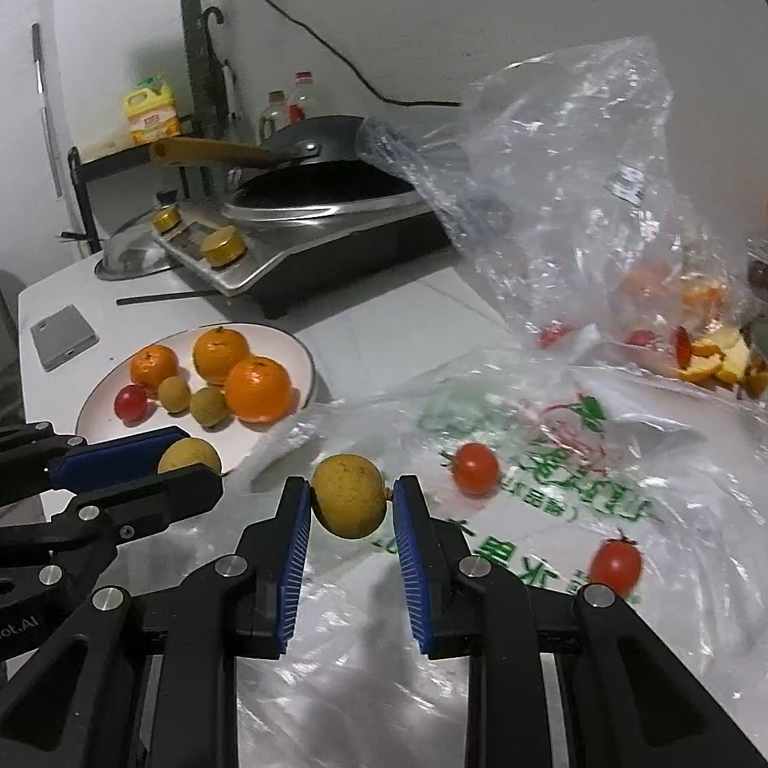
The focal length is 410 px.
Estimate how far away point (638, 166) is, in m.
0.23
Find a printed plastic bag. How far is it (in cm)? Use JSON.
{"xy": [525, 531], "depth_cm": 19.4}
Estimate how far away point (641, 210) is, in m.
0.24
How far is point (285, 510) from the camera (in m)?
0.10
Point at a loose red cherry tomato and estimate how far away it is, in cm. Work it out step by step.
Location: (476, 469)
Edges: (453, 480), (499, 460)
Span in pixels = √((499 - 453)² + (480 - 460)²) = 50 px
True span ≈ 2.7 cm
Distance = focal length · true span / span in pixels = 410 · 2.7 / 50 = 22.1 cm
